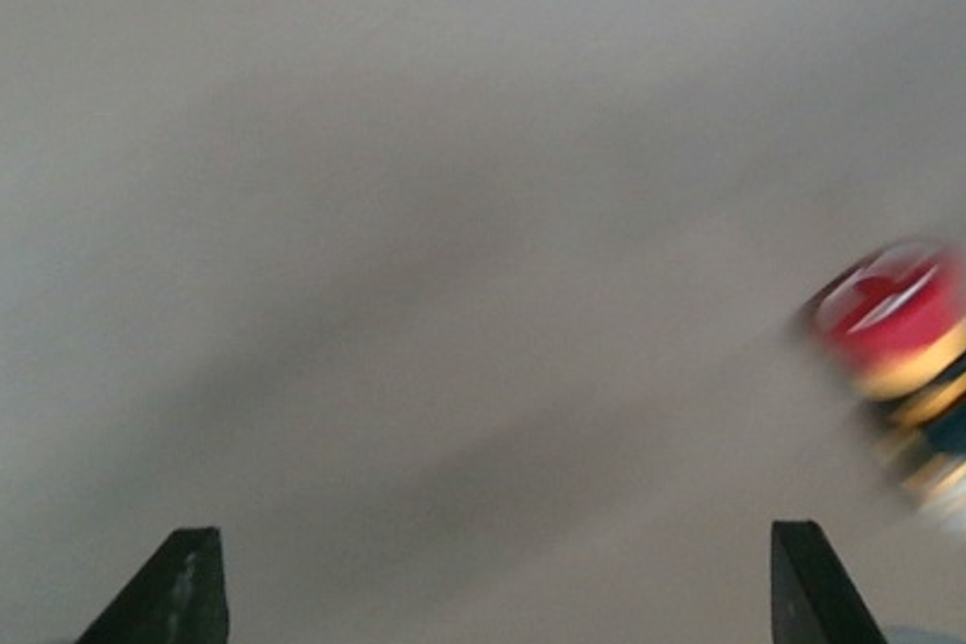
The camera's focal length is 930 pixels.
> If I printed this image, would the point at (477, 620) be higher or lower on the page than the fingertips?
lower
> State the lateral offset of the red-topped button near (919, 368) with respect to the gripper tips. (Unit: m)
right 0.109
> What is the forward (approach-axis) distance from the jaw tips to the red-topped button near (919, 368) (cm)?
8.6
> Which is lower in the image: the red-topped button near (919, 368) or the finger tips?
the finger tips
